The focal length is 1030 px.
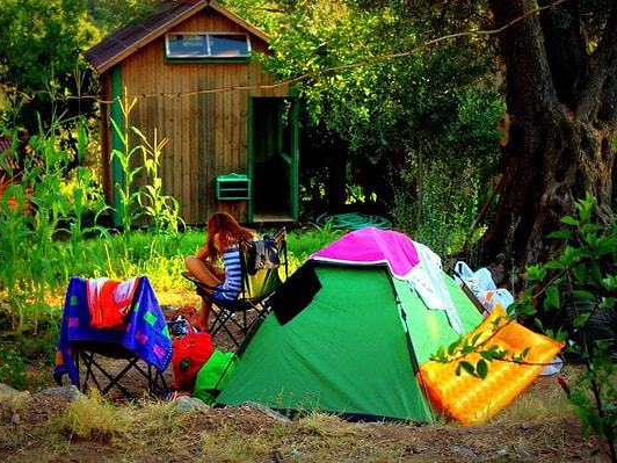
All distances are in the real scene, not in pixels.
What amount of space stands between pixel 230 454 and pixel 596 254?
246 centimetres

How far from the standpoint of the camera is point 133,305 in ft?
22.3

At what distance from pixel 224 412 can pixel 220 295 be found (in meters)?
2.80

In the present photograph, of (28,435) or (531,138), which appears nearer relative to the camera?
(28,435)

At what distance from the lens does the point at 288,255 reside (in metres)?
11.6

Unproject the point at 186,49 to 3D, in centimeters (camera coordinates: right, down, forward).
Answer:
(-170, -253, 1436)

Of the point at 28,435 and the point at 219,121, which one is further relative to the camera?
the point at 219,121

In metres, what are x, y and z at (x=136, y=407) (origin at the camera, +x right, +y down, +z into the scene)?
(-1.02, 1.04, 6.10)

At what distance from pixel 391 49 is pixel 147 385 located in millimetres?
5326

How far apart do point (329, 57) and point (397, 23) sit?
9.32 feet

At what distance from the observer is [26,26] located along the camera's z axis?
16902 millimetres

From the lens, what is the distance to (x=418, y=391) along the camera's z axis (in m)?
6.81

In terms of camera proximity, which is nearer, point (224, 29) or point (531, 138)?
point (531, 138)

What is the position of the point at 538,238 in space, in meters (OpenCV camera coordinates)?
(2.11, 0.06, 9.50)

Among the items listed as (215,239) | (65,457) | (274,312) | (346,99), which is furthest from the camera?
(346,99)

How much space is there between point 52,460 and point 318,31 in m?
10.1

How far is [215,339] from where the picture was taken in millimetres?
9038

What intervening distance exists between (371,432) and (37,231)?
14.8ft

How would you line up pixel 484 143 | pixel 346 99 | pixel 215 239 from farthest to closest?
1. pixel 346 99
2. pixel 484 143
3. pixel 215 239

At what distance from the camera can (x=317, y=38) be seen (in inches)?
551

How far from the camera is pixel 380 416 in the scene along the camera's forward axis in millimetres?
6764

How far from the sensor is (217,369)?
7337 mm

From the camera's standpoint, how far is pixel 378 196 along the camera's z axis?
15.8m
